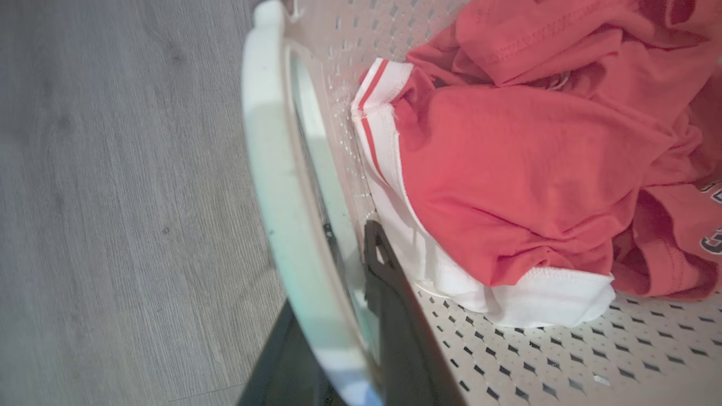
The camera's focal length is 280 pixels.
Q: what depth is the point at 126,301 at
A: 38 cm
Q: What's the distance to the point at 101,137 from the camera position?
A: 39 cm
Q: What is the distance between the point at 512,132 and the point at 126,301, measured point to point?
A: 51 cm
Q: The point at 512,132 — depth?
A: 15 cm
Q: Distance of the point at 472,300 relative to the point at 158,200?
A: 42 cm
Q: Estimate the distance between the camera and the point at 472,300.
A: 17 cm
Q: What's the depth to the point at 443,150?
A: 14 cm
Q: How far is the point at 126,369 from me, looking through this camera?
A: 37 cm
